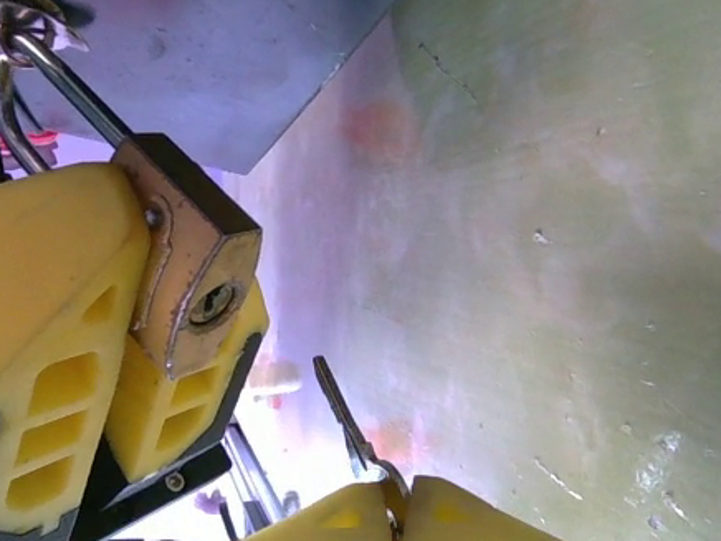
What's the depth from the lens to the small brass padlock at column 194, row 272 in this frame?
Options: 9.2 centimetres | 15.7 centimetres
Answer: 9.2 centimetres
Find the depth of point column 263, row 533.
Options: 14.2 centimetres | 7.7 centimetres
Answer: 7.7 centimetres
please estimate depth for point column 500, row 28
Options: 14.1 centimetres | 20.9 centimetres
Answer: 14.1 centimetres
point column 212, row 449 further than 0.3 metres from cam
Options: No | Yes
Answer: No
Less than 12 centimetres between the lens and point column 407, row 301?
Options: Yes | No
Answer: No
